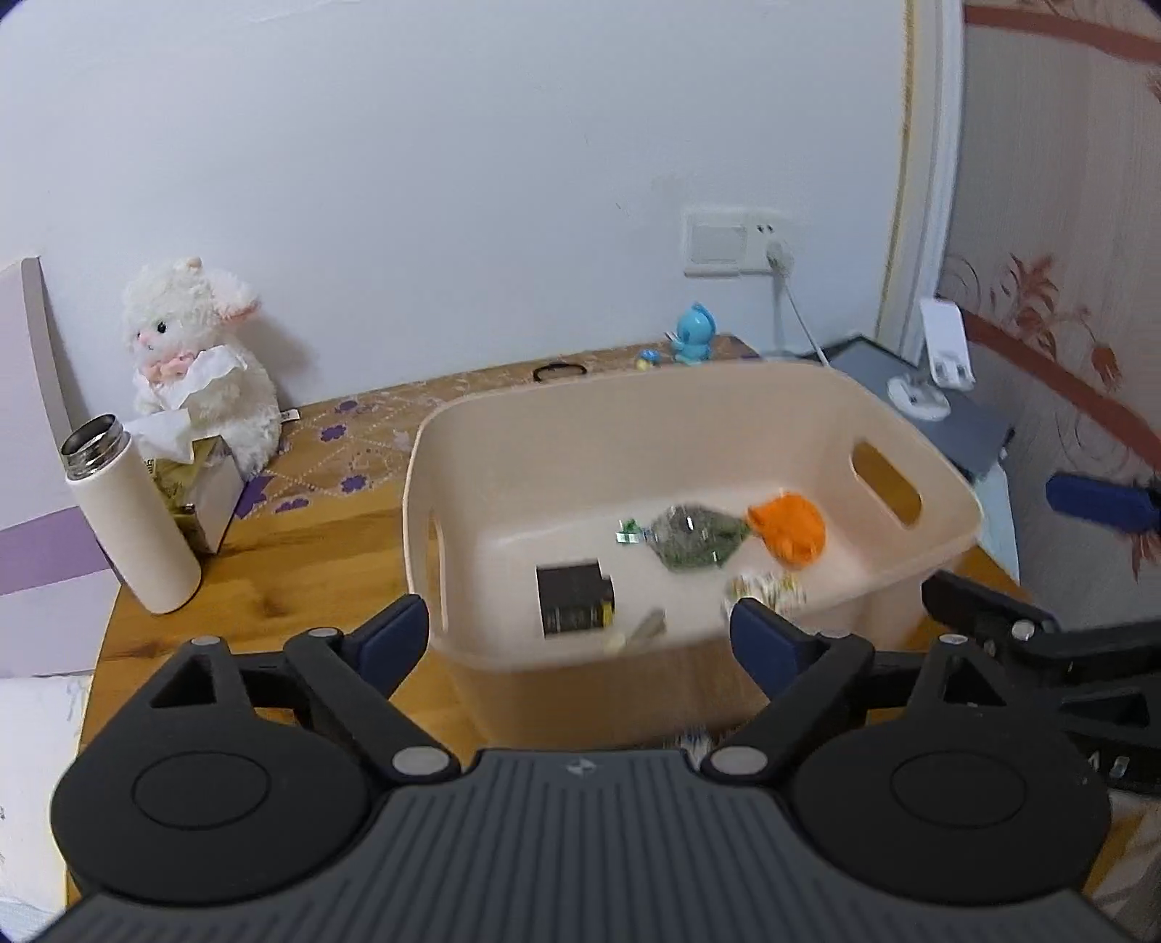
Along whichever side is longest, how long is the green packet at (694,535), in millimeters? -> 77 mm
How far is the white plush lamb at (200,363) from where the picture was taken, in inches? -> 15.8 in
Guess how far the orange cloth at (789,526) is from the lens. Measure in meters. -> 0.374 m
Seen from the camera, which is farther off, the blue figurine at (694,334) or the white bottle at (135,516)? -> the blue figurine
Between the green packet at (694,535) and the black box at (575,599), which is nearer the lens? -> the black box
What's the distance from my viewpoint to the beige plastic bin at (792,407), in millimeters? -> 385 mm
